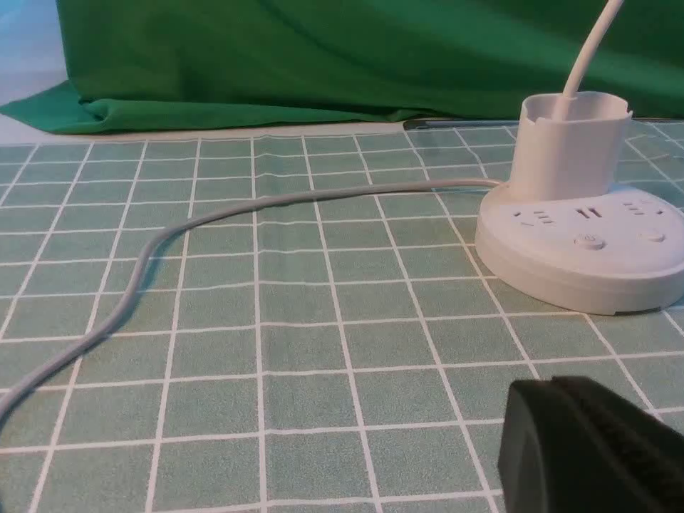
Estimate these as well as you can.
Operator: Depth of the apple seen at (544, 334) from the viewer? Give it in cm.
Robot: I can't see the apple here.
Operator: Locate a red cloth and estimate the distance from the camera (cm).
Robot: I can't find the red cloth in this picture.
